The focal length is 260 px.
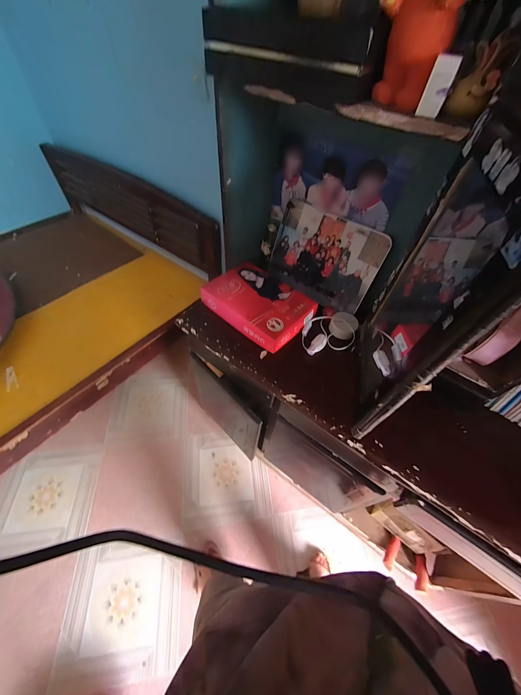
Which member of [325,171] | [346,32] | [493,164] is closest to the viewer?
[493,164]

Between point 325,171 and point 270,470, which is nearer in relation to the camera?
point 325,171

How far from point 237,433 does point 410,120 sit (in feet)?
4.691

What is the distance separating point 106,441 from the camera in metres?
1.426

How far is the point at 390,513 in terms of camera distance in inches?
43.87

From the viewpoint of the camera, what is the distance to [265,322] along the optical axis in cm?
83.1

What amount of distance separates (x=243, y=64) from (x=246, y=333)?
2.414 ft

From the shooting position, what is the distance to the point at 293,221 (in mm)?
968

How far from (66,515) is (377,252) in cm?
174.5

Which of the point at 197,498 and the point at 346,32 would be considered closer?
the point at 346,32

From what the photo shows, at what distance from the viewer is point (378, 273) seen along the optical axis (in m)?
0.865

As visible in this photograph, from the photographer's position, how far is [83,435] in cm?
139.6

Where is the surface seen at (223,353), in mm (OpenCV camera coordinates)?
(-121, 21, 850)

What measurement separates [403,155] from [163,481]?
164.3 centimetres

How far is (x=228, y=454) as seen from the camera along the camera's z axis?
55.47 inches

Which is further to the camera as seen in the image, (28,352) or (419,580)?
(28,352)

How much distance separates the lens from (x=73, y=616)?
100.8 cm

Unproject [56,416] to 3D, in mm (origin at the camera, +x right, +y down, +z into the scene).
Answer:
(-857, 290, 1091)

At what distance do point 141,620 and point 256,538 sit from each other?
529mm

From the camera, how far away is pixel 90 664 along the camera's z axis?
0.974m

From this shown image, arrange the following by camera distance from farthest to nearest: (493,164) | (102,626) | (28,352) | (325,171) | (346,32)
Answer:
(28,352), (102,626), (325,171), (346,32), (493,164)

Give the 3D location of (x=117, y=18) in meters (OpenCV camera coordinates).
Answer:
(-0.619, -1.426, 1.127)

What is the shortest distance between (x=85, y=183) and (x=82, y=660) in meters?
2.583
